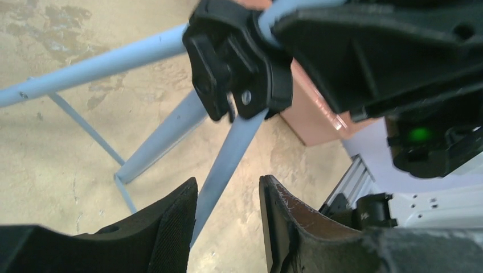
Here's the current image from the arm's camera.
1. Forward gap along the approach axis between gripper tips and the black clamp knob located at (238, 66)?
18 mm
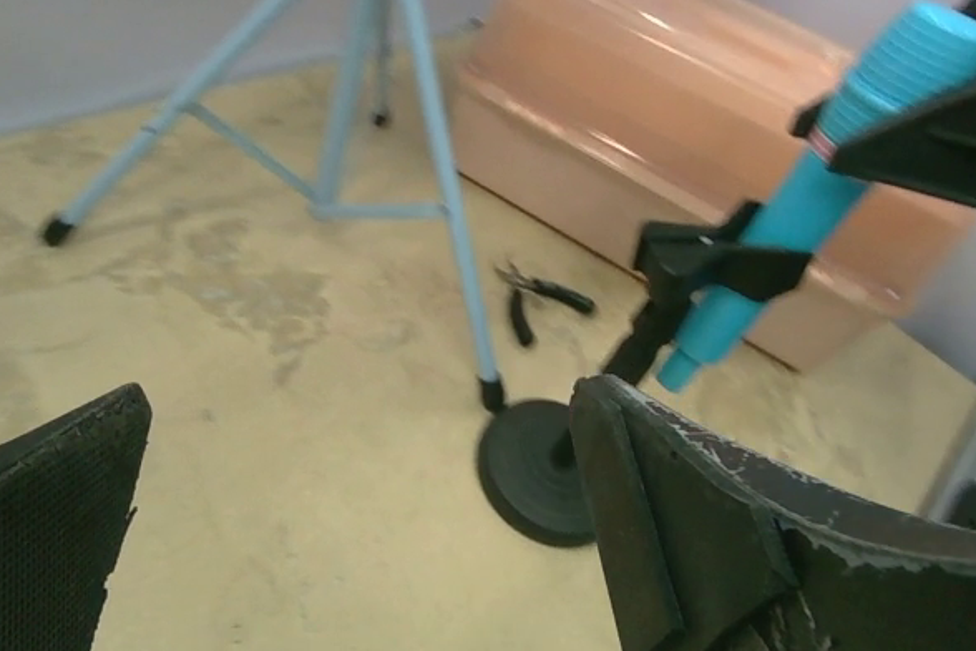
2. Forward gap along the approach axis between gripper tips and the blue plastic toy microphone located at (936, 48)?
171 mm
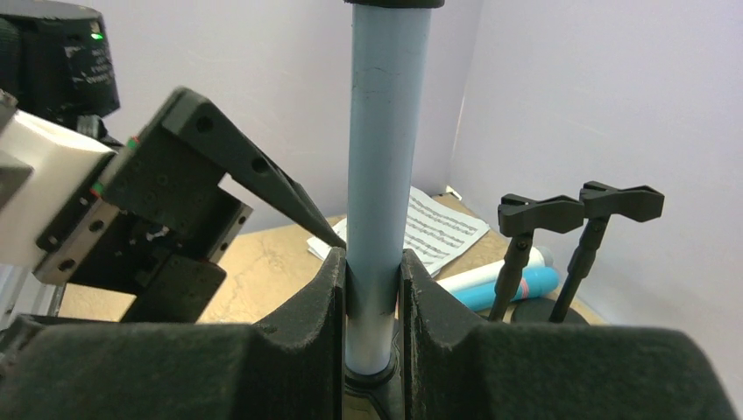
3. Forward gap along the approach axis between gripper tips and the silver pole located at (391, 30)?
6 mm
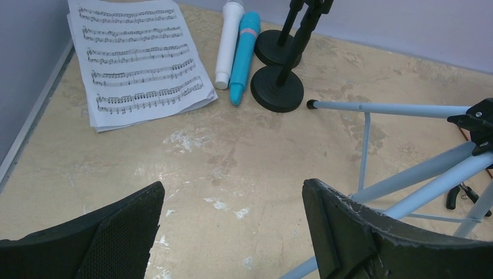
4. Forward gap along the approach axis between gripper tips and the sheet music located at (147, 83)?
295 mm
